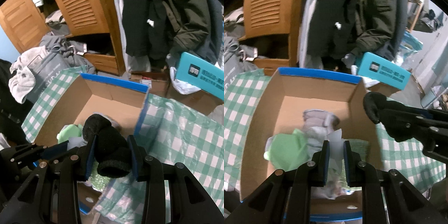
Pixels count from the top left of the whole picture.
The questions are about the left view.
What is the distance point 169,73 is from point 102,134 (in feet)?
2.388

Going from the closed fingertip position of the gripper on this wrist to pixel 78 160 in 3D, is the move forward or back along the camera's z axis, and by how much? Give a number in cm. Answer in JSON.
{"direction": "back", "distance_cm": 5.6}

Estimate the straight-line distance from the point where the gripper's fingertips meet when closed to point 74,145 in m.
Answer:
0.075

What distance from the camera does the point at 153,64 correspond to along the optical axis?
0.734m

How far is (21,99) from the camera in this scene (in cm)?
37.8

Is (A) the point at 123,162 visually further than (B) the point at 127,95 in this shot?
No

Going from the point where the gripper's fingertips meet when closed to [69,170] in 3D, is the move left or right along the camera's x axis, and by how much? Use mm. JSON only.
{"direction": "left", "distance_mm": 31}

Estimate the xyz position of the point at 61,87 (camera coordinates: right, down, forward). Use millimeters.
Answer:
(-253, -124, 482)

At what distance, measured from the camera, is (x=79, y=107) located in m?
0.372

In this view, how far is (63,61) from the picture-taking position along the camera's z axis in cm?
55.9

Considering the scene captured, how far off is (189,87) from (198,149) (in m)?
0.286

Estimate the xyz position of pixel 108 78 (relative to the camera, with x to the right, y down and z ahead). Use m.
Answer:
(-0.011, -0.090, 0.281)

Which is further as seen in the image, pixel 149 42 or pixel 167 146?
pixel 149 42

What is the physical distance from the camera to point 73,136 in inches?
11.03

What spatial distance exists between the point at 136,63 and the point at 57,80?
532mm

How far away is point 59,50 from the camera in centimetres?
51.0

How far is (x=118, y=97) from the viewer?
339 mm

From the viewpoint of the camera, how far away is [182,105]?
0.283 metres

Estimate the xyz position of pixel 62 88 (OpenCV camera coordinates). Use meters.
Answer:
(-0.243, -0.114, 0.476)

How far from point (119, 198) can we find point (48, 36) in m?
1.088

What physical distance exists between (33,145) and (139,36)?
563mm

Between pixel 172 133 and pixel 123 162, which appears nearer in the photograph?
pixel 123 162

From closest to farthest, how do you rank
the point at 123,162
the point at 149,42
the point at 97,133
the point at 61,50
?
the point at 123,162
the point at 97,133
the point at 149,42
the point at 61,50

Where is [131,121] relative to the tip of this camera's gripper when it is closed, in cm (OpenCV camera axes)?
(5.8, -0.8, 19.1)

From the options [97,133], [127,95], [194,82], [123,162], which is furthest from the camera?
[194,82]

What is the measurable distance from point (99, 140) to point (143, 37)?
0.517m

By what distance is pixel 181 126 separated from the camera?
26.7 centimetres
